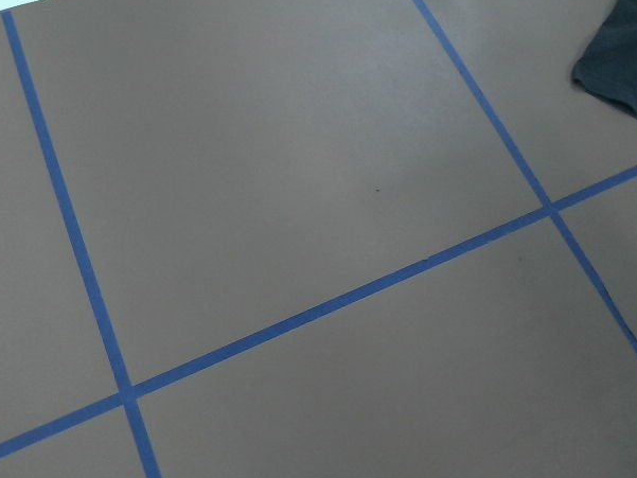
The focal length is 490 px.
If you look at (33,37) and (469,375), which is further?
(33,37)

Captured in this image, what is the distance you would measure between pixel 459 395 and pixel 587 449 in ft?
0.36

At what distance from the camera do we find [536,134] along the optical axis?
0.49 meters

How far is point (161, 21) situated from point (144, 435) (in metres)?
0.39

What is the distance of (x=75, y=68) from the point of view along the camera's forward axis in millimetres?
470

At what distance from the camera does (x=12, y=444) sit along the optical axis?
14.11 inches

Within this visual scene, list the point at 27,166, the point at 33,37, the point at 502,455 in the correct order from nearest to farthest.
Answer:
the point at 502,455 < the point at 27,166 < the point at 33,37

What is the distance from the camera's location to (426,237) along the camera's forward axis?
1.458 ft

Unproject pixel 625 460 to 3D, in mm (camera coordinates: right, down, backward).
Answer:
(247, 178, -394)

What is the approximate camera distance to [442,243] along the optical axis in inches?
17.48

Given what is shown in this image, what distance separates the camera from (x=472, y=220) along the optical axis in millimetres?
454

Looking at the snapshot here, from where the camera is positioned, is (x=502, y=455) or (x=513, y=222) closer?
(x=502, y=455)

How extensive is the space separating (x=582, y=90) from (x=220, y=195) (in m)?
0.39

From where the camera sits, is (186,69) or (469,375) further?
(186,69)

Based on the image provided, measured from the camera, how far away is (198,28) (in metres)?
0.50

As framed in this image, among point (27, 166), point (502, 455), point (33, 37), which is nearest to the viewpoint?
point (502, 455)

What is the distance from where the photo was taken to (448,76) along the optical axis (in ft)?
1.66

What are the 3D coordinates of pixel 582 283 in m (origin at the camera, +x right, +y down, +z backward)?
(0.236, 0.040, -0.443)

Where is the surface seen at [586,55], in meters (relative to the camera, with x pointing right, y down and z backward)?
(0.285, -0.195, -0.527)

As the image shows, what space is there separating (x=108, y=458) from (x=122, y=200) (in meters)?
0.21

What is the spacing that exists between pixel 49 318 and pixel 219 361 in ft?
0.46

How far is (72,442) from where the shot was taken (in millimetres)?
363

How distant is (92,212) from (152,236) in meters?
0.06
